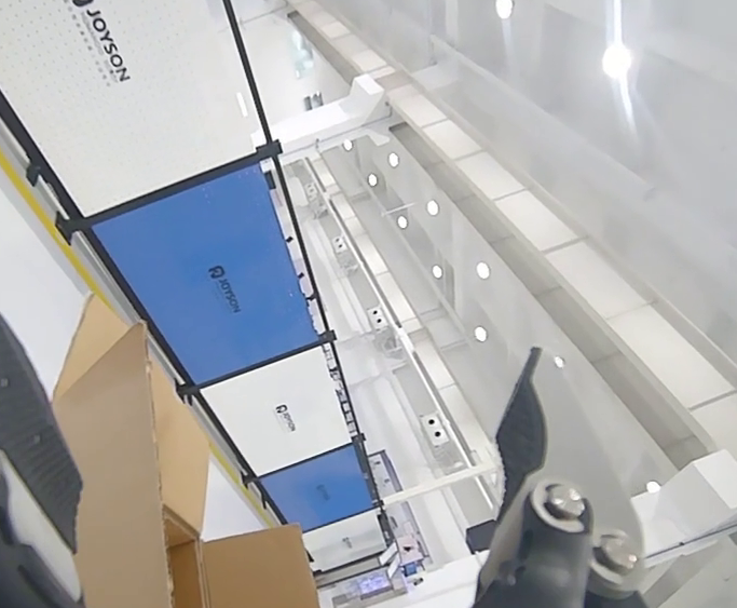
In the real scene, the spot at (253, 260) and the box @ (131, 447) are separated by 2.80 m, point to point.
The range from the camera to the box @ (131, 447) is 0.26 m.
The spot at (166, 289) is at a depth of 2.90 m.
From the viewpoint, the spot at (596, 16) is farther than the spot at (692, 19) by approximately 1.21 m.
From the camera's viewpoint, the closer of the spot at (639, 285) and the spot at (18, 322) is the spot at (18, 322).
